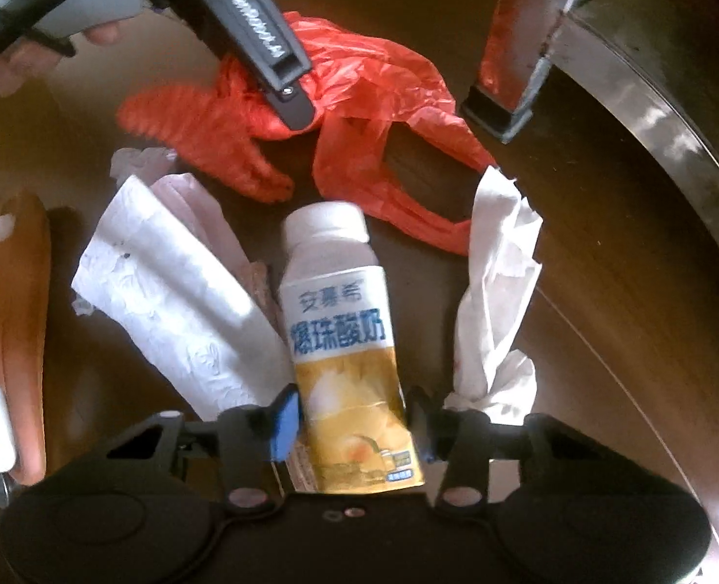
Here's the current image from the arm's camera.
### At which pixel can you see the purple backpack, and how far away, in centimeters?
There isn't a purple backpack in this view.

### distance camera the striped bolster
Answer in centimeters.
I can't answer that: there isn't a striped bolster in the photo.

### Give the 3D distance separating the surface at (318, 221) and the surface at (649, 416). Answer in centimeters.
25.2 centimetres

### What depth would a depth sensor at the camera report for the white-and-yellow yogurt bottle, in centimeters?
13.0 centimetres

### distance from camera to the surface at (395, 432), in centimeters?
12.8 centimetres

